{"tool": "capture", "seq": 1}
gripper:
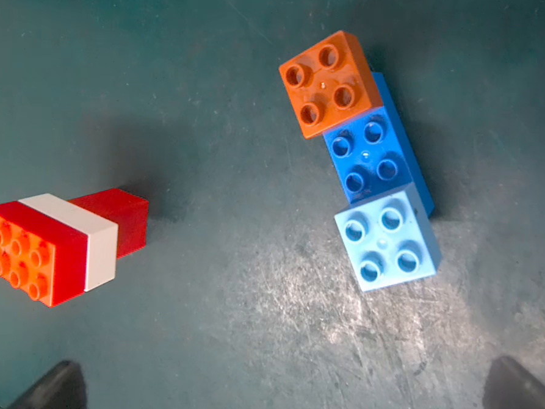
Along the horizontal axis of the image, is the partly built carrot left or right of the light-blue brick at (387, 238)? Left.
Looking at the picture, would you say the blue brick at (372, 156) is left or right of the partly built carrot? Right.
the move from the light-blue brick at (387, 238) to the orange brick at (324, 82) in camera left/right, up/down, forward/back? Left: 0.9 in, up: 2.3 in and forward: 0.3 in.
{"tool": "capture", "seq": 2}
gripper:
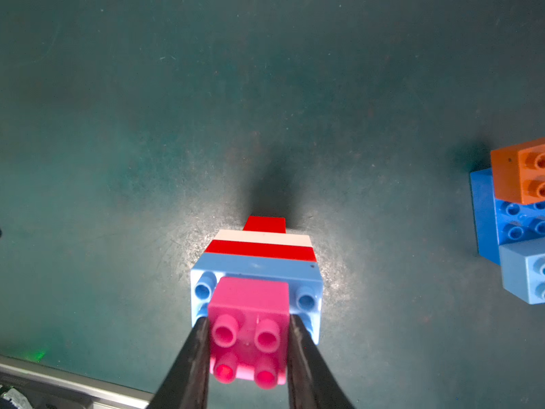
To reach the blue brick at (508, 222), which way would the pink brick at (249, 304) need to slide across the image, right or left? Right.
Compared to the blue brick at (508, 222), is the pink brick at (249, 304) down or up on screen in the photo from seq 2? Down.
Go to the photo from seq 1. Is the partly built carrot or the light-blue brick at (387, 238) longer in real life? The partly built carrot.
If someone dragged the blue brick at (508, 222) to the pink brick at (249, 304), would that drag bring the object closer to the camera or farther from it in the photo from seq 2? Closer.
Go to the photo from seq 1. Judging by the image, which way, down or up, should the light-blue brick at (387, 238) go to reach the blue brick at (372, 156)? Up.
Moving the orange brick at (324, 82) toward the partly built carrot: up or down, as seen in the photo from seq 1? Down.
